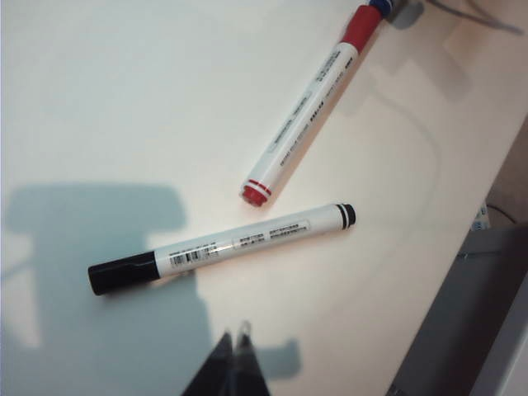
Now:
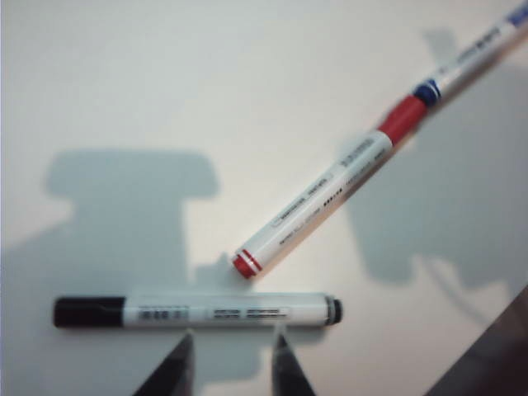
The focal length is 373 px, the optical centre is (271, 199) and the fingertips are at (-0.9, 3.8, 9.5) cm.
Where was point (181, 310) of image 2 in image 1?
[209, 248]
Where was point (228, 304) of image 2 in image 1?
[250, 230]
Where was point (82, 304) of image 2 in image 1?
[115, 264]
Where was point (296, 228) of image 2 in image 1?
[292, 148]
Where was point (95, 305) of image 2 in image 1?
[127, 264]
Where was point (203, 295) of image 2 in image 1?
[225, 230]
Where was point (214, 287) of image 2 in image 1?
[232, 222]
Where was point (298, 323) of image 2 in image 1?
[319, 231]
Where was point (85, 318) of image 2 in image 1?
[121, 277]
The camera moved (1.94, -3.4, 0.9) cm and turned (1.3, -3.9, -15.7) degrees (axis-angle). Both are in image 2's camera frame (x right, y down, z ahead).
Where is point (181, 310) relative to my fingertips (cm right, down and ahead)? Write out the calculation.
In image 1: (209, 248)
Lens distortion: small
Without the rotation = (209, 248) rotated by (-1.3, 3.9, 15.7) degrees = (222, 241)
Parallax in y = 241 − 310 = -69 px
Pixels from centre = 241 − 199 = 42 px
Depth = (focal length × move down − pixels from centre × move ahead) ÷ parallax = (373 × (-3.4) − 42 × 0.9) ÷ (-69) = (-1268.2 − 37.8) ÷ (-69) = -1306 ÷ (-69) = 18.9 cm
Right of the camera = (x − centre x) × depth ÷ focal length = (181 − 271) × 18.9 ÷ 373 = -4.6 cm
Down from the camera = (y − centre y) × depth ÷ focal length = (310 − 199) × 18.9 ÷ 373 = 5.6 cm
Offset = (right, down, depth) − fingertips = (-4.6, 5.6, 18.9) − (-0.9, 3.8, 9.5) = (-3.7, 1.8, 9.4) cm
Would the fingertips close on that exact spot? no
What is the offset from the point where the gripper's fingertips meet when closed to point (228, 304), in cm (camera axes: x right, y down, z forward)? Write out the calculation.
In image 1: (250, 230)
Lens distortion: small
Without the rotation = (250, 230) rotated by (-1.3, 3.9, 15.7) degrees = (266, 235)
Parallax in y = 235 − 304 = -69 px
Pixels from centre = 235 − 199 = 36 px
Depth = (focal length × move down − pixels from centre × move ahead) ÷ parallax = (373 × (-3.4) − 36 × 0.9) ÷ (-69) = (-1268.2 − 32.4) ÷ (-69) = -1300.6 ÷ (-69) = 18.8 cm
Right of the camera = (x − centre x) × depth ÷ focal length = (228 − 271) × 18.8 ÷ 373 = -2.2 cm
Down from the camera = (y − centre y) × depth ÷ focal length = (304 − 199) × 18.8 ÷ 373 = 5.3 cm
Offset = (right, down, depth) − fingertips = (-2.2, 5.3, 18.8) − (-0.9, 3.8, 9.5) = (-1.3, 1.5, 9.3) cm
Would the fingertips close on that exact spot? no
